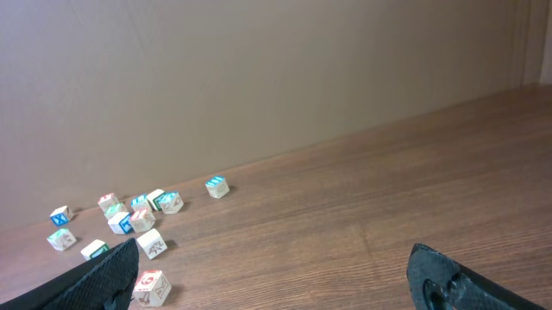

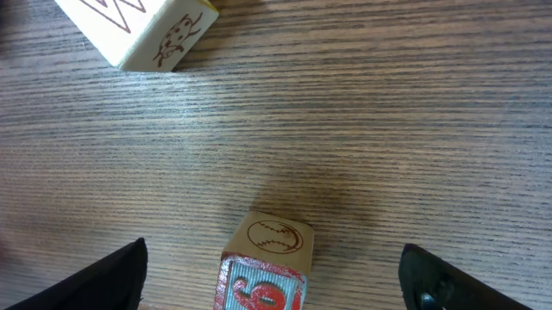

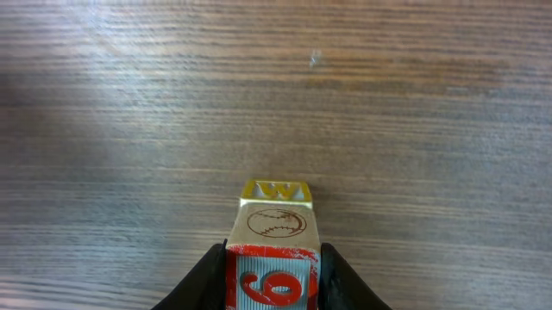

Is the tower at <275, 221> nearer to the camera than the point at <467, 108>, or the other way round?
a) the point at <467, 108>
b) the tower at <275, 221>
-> b
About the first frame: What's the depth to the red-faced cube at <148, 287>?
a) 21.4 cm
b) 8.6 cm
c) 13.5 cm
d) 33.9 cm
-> d
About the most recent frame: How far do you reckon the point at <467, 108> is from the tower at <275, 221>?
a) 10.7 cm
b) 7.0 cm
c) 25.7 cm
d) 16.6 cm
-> a
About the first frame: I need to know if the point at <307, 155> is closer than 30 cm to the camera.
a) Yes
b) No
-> b
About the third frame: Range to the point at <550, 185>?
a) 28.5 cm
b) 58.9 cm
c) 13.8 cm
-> c
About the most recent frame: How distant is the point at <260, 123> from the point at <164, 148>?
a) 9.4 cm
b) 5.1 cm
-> b
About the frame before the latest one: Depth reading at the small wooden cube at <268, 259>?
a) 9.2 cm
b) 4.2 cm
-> a
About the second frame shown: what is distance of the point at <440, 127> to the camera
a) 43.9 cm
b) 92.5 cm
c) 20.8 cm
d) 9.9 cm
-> d
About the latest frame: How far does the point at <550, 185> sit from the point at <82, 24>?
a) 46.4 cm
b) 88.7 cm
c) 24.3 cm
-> c
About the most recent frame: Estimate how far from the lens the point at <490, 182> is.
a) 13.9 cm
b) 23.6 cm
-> a
